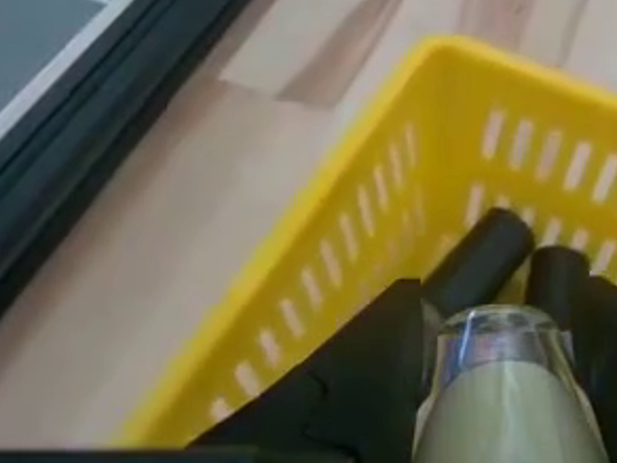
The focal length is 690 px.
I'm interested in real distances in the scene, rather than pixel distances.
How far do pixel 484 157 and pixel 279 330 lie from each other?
0.064m

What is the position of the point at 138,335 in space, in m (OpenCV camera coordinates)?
(-0.041, 0.025, 0.183)

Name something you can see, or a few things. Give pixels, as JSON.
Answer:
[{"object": "pale cream nail polish bottle", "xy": [499, 430]}]

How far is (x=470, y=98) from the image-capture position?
0.150 metres

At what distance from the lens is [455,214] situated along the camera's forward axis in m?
0.172

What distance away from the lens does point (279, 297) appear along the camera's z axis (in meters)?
0.128

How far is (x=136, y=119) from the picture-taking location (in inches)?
8.45

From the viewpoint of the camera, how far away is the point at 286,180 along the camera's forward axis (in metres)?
0.204

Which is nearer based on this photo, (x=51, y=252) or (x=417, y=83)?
(x=417, y=83)

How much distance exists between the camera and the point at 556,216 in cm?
15.8

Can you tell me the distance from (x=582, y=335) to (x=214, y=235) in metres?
0.122

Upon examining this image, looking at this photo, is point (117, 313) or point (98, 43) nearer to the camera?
point (117, 313)

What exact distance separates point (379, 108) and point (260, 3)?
12.7 centimetres

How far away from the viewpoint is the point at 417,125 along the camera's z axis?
15.2 cm

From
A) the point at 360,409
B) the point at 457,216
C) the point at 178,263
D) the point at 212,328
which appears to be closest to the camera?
the point at 360,409

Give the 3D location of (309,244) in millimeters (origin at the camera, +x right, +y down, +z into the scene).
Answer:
(1, 2, 131)

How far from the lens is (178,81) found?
0.225 metres

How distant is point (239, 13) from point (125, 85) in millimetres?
57
